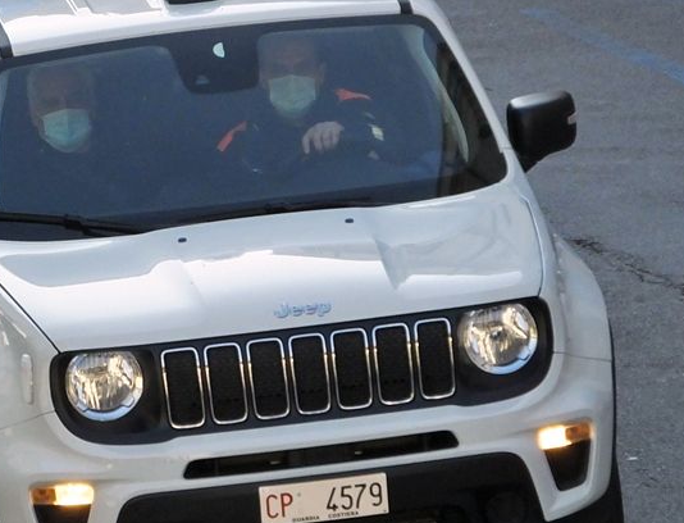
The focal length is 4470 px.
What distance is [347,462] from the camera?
1105 cm

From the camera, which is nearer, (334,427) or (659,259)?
(334,427)

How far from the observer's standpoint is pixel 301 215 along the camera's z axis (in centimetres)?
1209

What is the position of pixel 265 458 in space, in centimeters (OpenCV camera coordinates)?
(-19, 49, 1103)

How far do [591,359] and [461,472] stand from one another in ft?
1.99

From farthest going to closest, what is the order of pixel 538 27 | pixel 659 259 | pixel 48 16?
pixel 538 27, pixel 659 259, pixel 48 16

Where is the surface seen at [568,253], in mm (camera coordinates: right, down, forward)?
(633, -23, 12528)

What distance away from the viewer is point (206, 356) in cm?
1102

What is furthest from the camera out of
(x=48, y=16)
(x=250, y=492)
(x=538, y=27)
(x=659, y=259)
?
(x=538, y=27)

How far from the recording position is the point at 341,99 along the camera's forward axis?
1283 centimetres

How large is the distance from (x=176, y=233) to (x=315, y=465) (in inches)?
46.3

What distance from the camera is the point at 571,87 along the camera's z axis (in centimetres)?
2350

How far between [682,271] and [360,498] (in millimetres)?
7376

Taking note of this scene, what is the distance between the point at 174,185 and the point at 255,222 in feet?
1.43

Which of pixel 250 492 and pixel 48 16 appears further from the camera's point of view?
pixel 48 16

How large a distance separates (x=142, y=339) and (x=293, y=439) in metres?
0.45

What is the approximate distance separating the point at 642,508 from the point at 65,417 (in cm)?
328

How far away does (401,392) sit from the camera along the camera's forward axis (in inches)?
438

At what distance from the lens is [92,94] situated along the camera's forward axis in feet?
41.9

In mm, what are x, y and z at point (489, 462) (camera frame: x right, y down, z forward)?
(368, 498, 11120)

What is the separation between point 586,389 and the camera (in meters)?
11.4

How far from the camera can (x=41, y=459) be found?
11038mm

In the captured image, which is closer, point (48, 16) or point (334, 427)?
point (334, 427)
